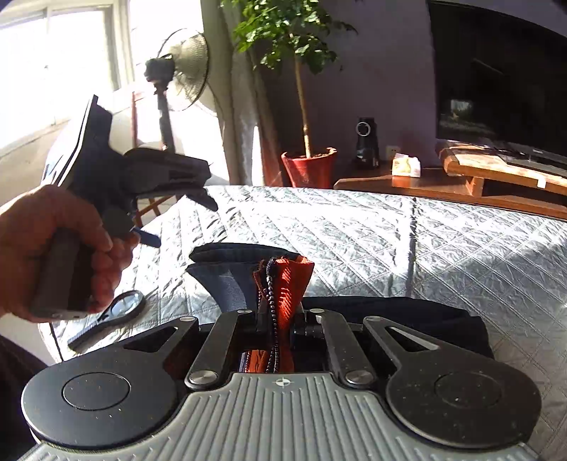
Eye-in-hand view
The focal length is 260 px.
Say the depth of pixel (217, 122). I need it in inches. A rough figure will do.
47 in
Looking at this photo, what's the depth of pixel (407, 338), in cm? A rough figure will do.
7 cm
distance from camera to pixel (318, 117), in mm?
1211 mm
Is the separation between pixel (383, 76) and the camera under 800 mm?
nope
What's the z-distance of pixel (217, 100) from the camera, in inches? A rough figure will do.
45 in
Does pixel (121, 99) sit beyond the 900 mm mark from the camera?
yep
